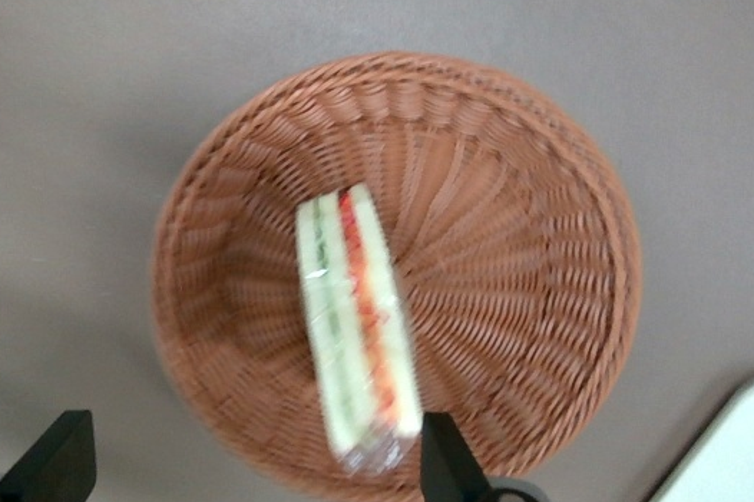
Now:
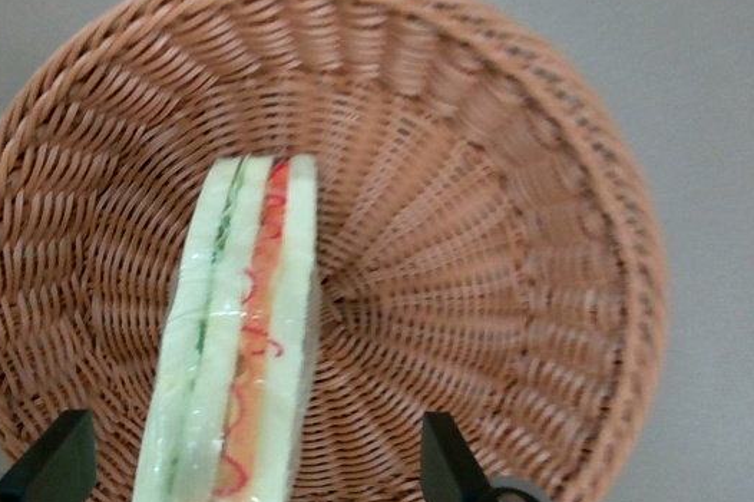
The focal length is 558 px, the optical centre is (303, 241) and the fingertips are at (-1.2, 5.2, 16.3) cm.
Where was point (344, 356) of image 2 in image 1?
[425, 308]
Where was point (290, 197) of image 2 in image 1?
[358, 216]
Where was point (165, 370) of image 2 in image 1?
[320, 351]
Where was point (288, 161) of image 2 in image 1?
[348, 192]
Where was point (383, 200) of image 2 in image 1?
[420, 194]
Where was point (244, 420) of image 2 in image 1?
[380, 364]
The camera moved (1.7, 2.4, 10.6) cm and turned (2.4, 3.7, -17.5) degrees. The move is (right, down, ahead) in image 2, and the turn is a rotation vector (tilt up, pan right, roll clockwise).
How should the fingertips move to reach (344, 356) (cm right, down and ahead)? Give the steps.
Same point in image 1: (425, 308)
Lens distortion: small, but the point shifts too little to triangulate reliably
Depth by eye ≈ 27.5 cm
Right of the camera = (x - centre x) · depth / focal length = (344 - 303) · 27.5 / 558 = 2.0 cm
Down from the camera = (y - centre y) · depth / focal length = (356 - 241) · 27.5 / 558 = 5.7 cm
From the fingertips = (right, down, depth) - fingertips = (2.0, 5.7, 27.5) - (-1.2, 5.2, 16.3) = (3.2, 0.5, 11.2) cm
Between the fingers? no
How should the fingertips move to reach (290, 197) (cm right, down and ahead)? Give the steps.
Same point in image 1: (358, 216)
Lens distortion: small
Without the rotation = (358, 216) rotated by (-2.4, -3.7, 17.5) degrees = (324, 251)
Shift in y = 251 - 197 = 54 px
Pixels from centre = 251 - 241 = 10 px
Depth = (focal length · move down - pixels from centre · move ahead) / shift = (558 · 2.4 - 10 · 10.6) / 54 = (1339.2 - 106) / 54 = 1233.2 / 54 = 22.8 cm
Right of the camera = (x - centre x) · depth / focal length = (290 - 303) · 22.8 / 558 = -0.5 cm
Down from the camera = (y - centre y) · depth / focal length = (197 - 241) · 22.8 / 558 = -1.8 cm
From the fingertips = (right, down, depth) - fingertips = (-0.5, -1.8, 22.8) - (-1.2, 5.2, 16.3) = (0.7, -7.0, 6.5) cm
Between the fingers? no
